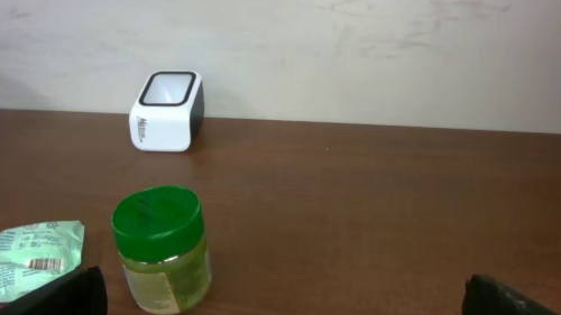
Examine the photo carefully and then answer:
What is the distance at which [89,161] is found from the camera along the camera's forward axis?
515 millimetres

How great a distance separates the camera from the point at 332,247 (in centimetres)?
36.0

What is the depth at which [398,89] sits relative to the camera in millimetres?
593

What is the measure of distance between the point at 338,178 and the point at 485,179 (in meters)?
0.188

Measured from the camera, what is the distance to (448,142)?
0.562 m

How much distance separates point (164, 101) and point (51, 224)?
25.0cm

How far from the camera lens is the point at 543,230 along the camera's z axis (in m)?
0.381

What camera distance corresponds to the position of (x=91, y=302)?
0.092 meters

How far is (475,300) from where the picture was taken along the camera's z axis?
0.294 feet

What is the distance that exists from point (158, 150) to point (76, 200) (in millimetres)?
137

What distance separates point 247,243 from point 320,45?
352mm

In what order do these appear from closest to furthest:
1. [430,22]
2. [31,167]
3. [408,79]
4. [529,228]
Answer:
[529,228]
[31,167]
[430,22]
[408,79]

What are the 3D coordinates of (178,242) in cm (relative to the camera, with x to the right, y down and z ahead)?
(-7.1, 6.0, 25.4)

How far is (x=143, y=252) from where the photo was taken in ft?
0.820

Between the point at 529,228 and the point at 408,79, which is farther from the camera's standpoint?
the point at 408,79

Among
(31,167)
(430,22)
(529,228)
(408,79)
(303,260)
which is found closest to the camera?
(303,260)

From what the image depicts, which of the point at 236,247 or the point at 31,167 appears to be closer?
the point at 236,247

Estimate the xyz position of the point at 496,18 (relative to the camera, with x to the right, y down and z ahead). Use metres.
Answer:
(0.311, -0.201, 0.526)

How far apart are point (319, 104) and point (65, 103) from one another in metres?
0.483

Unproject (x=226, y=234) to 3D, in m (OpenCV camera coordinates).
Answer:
(-0.057, 0.080, 0.376)

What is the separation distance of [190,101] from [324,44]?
0.747 ft

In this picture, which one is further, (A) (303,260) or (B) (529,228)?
(B) (529,228)

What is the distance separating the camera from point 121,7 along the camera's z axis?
589 millimetres
